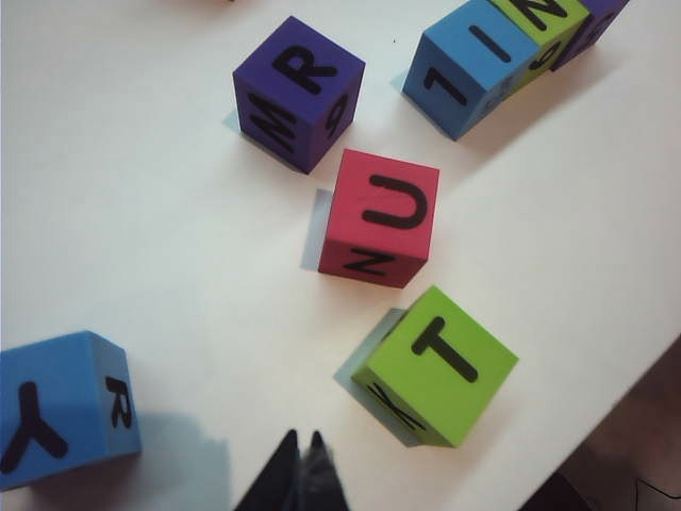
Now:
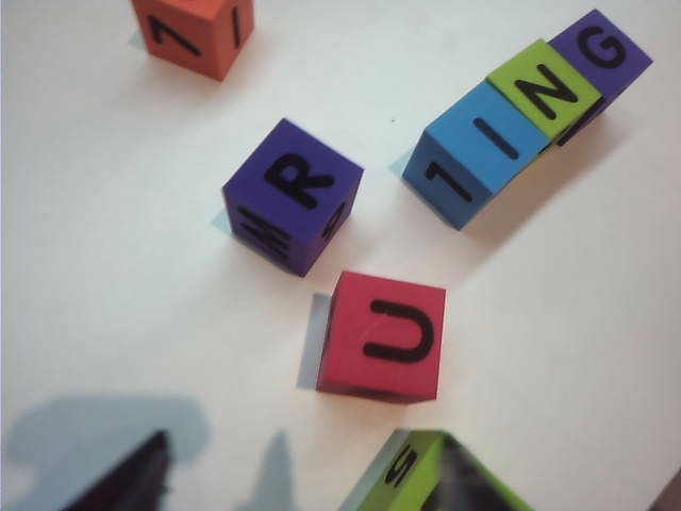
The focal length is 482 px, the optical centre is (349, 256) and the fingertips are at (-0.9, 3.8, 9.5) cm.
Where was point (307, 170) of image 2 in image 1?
[312, 61]
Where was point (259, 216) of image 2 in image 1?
[266, 99]
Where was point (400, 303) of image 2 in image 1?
[397, 179]
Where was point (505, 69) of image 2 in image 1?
out of view
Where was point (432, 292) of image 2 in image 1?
[426, 170]
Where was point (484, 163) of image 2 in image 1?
[478, 64]
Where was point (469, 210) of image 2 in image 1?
[464, 116]
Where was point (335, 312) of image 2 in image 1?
[337, 187]
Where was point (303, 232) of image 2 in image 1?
[308, 114]
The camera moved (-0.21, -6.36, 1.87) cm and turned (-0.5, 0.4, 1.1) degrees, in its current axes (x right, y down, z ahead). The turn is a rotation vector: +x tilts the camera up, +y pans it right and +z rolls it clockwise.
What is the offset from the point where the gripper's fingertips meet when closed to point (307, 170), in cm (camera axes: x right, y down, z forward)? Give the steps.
In image 1: (312, 61)
Lens distortion: small
Without the rotation = (312, 61) rotated by (0.5, -0.4, -1.1) degrees = (305, 57)
Parallax in y = 57 − 170 = -113 px
Pixels from centre = 57 − 256 = -199 px
Depth = (focal length × move down − pixels from centre × move ahead) / parallax = (482 × (-6.36) − (-199) × 1.87) / (-113) = (-3065.52 − (-372.13)) / (-113) = -2693.39 / (-113) = 23.8 cm
Right of the camera = (x − centre x) × depth / focal length = (307 − 349) × 23.8 / 482 = -2.1 cm
Down from the camera = (y − centre y) × depth / focal length = (170 − 256) × 23.8 / 482 = -4.2 cm
Offset = (right, down, depth) − fingertips = (-2.1, -4.2, 23.8) − (-0.9, 3.8, 9.5) = (-1.2, -8.0, 14.3) cm
Between the fingers? no
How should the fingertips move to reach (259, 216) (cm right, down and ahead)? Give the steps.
In image 1: (266, 99)
Lens distortion: small
Without the rotation = (266, 99) rotated by (0.5, -0.4, -1.1) degrees = (259, 96)
Parallax in y = 96 − 216 = -120 px
Pixels from centre = 96 − 256 = -160 px
Depth = (focal length × move down − pixels from centre × move ahead) / parallax = (482 × (-6.36) − (-160) × 1.87) / (-120) = (-3065.52 − (-299.2)) / (-120) = -2766.32 / (-120) = 23.1 cm
Right of the camera = (x − centre x) × depth / focal length = (259 − 349) × 23.1 / 482 = -4.3 cm
Down from the camera = (y − centre y) × depth / focal length = (216 − 256) × 23.1 / 482 = -1.9 cm
Offset = (right, down, depth) − fingertips = (-4.3, -1.9, 23.1) − (-0.9, 3.8, 9.5) = (-3.4, -5.7, 13.6) cm
Between the fingers? no
